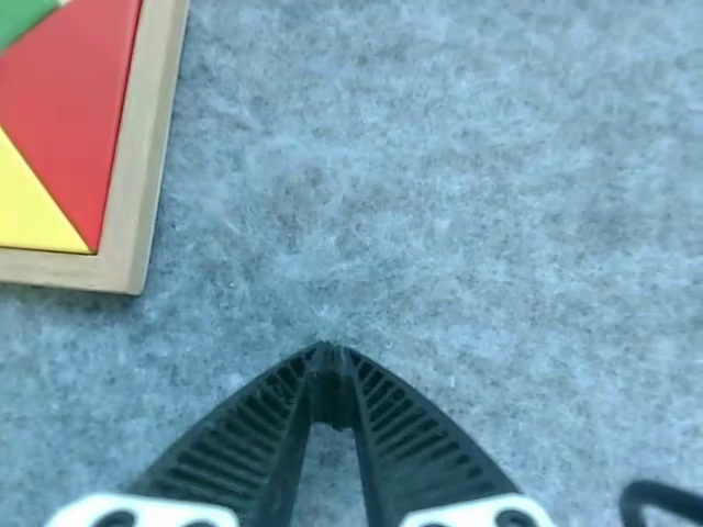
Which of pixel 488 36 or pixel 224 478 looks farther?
pixel 488 36

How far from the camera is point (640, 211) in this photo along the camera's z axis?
130 millimetres

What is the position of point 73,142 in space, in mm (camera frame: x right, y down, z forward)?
(-79, -33, 136)

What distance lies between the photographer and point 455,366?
0.420 feet

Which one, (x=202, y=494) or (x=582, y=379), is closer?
(x=202, y=494)

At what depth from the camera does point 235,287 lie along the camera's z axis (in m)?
0.136

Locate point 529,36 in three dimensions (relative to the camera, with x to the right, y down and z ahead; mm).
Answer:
(47, -64, 139)

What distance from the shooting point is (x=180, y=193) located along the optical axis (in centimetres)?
14.1

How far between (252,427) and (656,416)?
98mm

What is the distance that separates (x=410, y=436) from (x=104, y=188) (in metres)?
0.102

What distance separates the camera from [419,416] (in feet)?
0.323

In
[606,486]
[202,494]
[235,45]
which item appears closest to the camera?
[202,494]

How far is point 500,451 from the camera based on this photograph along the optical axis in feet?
0.409

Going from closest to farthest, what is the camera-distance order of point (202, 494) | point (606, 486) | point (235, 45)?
point (202, 494) < point (606, 486) < point (235, 45)

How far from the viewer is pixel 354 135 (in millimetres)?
139

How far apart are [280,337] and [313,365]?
22 mm

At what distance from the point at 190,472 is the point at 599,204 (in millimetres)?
115

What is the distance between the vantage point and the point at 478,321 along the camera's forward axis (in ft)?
0.424

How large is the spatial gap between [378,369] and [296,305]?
0.033 meters

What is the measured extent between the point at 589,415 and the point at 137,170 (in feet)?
0.437

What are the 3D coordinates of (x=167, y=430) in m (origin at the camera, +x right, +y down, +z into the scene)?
(-0.052, 0.044, 0.131)

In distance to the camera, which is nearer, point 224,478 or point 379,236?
point 224,478

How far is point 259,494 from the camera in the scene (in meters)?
0.081
